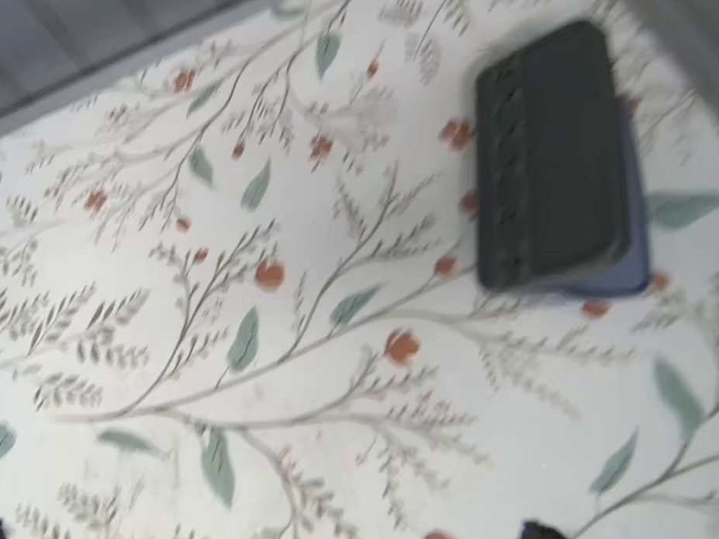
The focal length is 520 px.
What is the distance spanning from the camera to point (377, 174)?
0.278 metres

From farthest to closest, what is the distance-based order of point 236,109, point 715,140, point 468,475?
1. point 236,109
2. point 715,140
3. point 468,475

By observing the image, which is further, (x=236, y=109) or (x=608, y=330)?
(x=236, y=109)

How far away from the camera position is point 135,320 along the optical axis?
266 mm

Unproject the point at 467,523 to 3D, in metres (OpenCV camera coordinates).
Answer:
(0.040, 0.092, 0.217)

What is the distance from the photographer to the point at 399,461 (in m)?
0.227

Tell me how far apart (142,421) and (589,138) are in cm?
22.8

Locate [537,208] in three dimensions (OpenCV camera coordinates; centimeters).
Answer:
(6.8, -2.3, 22.5)

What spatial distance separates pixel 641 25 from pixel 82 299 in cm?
32.1

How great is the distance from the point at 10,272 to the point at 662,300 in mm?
337

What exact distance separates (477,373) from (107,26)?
0.324m

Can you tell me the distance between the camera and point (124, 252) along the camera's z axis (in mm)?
282

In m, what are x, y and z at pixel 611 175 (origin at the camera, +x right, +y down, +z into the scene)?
(0.088, -0.032, 0.208)

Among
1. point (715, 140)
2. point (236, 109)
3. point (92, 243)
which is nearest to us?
point (715, 140)

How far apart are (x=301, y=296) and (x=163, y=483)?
0.105 m

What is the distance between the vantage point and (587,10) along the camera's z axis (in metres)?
0.295

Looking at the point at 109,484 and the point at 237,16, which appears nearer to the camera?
the point at 109,484

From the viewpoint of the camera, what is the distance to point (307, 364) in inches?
9.71

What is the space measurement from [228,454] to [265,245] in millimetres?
99

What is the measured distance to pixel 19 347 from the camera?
269 mm

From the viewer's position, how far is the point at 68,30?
0.340m

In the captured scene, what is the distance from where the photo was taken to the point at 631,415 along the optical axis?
225mm

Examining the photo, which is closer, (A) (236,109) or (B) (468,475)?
(B) (468,475)
